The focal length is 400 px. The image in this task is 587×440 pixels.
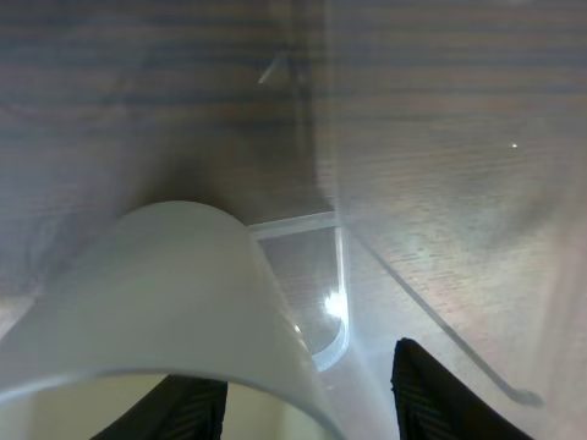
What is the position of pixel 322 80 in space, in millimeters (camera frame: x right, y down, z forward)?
(10, -47, 132)

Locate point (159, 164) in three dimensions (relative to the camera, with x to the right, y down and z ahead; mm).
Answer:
(-45, -19, 135)

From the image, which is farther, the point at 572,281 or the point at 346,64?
the point at 572,281

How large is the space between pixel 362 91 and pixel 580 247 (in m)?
0.139

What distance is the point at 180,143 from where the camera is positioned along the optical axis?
0.133 metres

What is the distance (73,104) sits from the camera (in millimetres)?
123

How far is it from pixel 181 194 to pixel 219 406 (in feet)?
0.247

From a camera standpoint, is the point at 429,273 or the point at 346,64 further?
the point at 429,273

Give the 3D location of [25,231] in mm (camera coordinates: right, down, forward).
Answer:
(-90, 4, 137)

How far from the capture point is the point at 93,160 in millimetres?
131

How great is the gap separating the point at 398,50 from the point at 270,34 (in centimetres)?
4.3

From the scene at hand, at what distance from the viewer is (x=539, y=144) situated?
0.157 m

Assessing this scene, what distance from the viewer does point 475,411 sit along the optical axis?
6.0cm

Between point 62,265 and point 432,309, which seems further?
point 432,309

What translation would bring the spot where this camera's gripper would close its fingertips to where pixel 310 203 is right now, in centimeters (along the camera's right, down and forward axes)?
(0.2, -4.0, 5.5)

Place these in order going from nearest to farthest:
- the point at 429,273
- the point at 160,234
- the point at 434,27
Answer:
1. the point at 160,234
2. the point at 434,27
3. the point at 429,273

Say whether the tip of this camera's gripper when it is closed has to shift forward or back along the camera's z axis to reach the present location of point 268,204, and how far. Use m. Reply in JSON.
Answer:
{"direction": "forward", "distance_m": 0.053}

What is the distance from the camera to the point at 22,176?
5.08 inches

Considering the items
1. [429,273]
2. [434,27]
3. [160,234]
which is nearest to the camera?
[160,234]

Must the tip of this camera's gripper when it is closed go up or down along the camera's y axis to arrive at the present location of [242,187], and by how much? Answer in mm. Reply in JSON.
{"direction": "up", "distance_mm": 46}

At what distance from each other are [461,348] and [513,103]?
124 mm

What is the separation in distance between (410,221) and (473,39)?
2.79 inches

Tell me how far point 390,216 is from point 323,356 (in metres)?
0.074

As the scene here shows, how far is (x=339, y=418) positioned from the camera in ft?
0.681

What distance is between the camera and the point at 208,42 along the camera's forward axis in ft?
0.399

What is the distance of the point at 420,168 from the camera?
0.500 feet

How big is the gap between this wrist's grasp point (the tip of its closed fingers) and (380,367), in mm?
116
